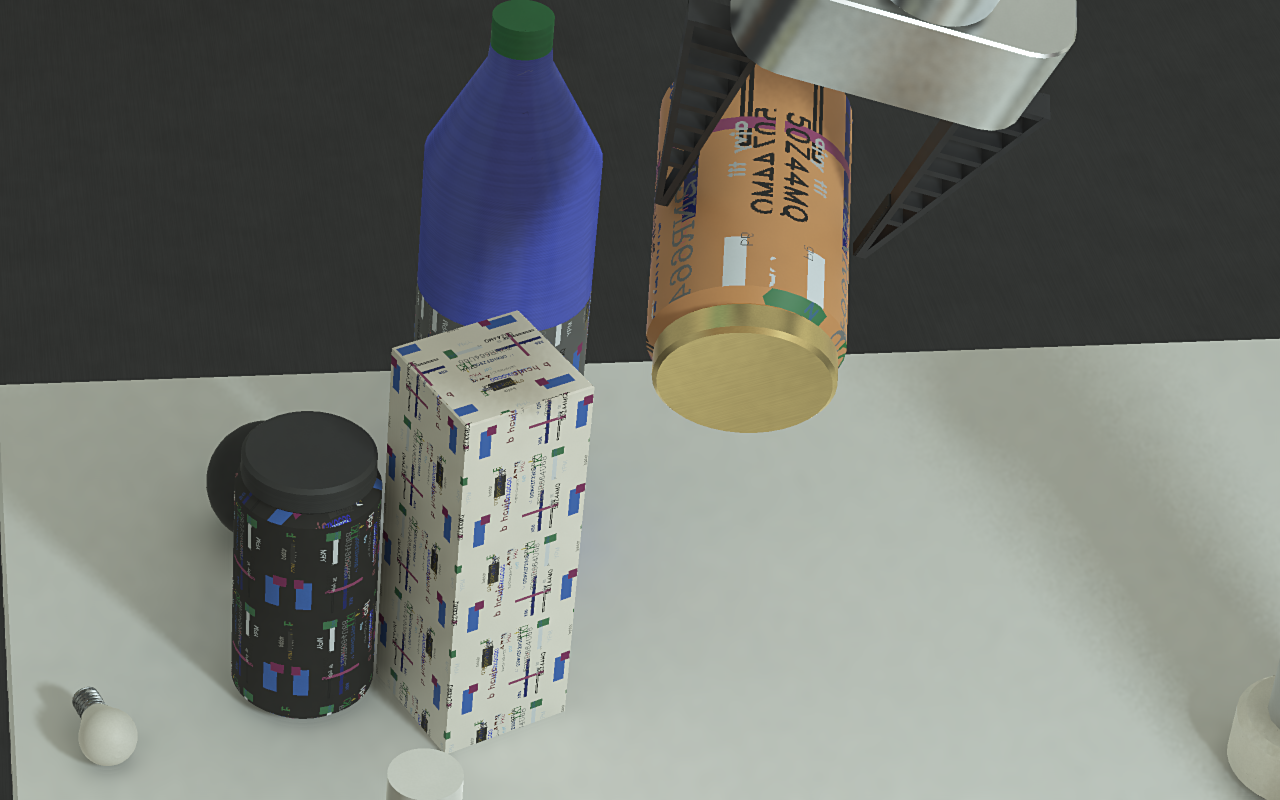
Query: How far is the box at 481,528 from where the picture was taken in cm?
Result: Around 168 cm.
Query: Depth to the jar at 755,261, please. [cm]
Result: Around 147 cm.
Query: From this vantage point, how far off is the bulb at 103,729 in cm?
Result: Around 171 cm.
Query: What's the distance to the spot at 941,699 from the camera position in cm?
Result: Around 182 cm.
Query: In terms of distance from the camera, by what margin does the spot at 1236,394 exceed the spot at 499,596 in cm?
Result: Around 34 cm.
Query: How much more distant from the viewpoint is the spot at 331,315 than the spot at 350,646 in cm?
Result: Around 157 cm.
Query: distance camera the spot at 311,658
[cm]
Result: Around 173 cm.
